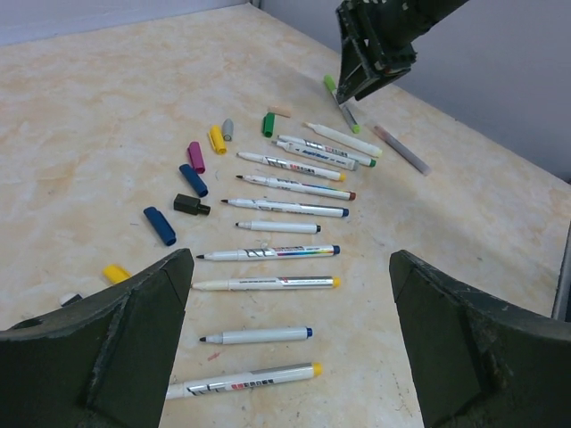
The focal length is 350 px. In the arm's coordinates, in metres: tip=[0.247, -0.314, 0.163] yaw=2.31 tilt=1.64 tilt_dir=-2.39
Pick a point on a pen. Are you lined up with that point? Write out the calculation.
Pen: pixel (256, 204)
Where the gripper would land, going straight down: (253, 375)
Error right in the image ≈ -0.011 m
Error up in the image ≈ 0.166 m
Image right, in the arm's axes = (cos(yaw), sin(yaw)) = (cos(2.31), sin(2.31)) = (-0.674, 0.739)
Image up, in the arm's axes = (-sin(yaw), cos(yaw)) = (-0.739, -0.674)
Move = error right · image right + error up · image up = -0.011 · (-0.674, 0.739) + 0.166 · (-0.739, -0.674) = (-0.115, -0.120) m
Goal = tip + move = (0.247, -0.314) + (-0.115, -0.120) = (0.132, -0.434) m
Distance to move = √((-0.115)² + (-0.120)²) = 0.166 m
Lined up (within 0.02 m)? 0.166 ≥ 0.02, so no
